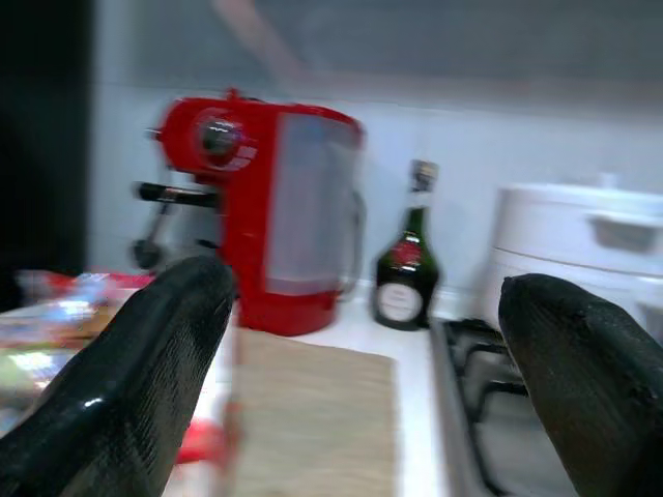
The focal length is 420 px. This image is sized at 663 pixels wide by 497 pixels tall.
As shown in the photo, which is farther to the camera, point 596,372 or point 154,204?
point 154,204

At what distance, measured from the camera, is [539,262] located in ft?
1.336

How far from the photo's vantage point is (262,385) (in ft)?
1.197

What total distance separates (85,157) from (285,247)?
1.771ft

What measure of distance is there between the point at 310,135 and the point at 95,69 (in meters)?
0.570

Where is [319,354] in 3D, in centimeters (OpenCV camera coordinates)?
(-1.2, 12.0, 45.2)

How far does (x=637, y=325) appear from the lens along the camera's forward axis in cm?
6.9

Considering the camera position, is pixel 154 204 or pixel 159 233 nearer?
pixel 159 233

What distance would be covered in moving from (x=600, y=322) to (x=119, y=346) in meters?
0.077

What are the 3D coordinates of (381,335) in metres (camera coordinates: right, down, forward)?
(0.065, 0.120, 0.543)

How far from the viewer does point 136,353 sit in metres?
0.061

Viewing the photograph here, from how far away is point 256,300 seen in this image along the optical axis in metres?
0.497

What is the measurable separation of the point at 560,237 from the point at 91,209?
2.626ft

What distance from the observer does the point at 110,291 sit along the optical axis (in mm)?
299

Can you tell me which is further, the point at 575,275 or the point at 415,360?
the point at 415,360

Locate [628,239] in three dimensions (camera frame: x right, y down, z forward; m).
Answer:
(0.262, -0.003, 0.368)

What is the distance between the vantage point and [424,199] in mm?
574

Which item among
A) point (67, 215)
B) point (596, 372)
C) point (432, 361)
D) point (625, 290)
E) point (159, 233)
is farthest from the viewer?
point (67, 215)

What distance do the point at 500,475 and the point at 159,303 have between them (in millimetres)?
269

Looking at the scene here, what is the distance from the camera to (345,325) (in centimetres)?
56.6

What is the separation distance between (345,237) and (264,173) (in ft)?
0.477

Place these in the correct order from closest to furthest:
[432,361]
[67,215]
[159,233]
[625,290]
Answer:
[625,290] < [432,361] < [159,233] < [67,215]

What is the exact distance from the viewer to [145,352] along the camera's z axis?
62 mm
